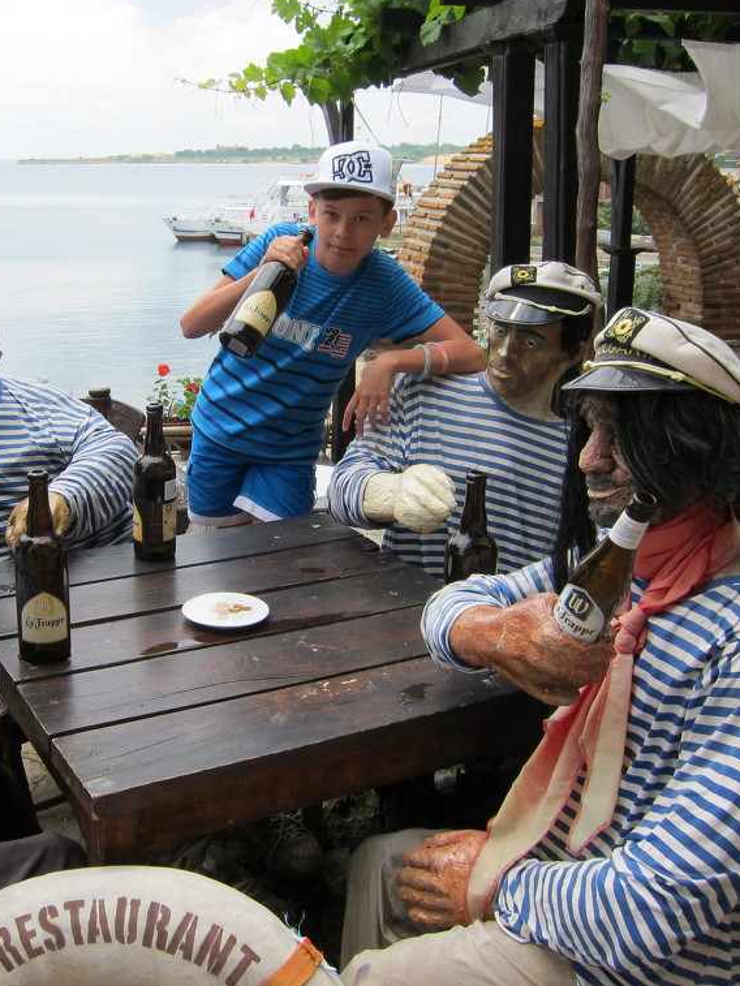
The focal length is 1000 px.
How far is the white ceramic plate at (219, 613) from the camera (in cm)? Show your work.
Edges: (181, 610), (269, 610)
Physical span ≈ 20.2 cm
Span in the image = 269 - 181 = 88 px
Distance = focal length × physical span / span in the image = 1000 × 20.2 / 88 = 229.5 cm
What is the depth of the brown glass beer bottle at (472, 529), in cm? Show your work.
Edges: (474, 470), (467, 578)
Physical span ≈ 25.7 cm
Span in the image = √((474 - 467)² + (578 - 470)²) = 108 px
Distance = focal length × physical span / span in the image = 1000 × 25.7 / 108 = 238.0 cm
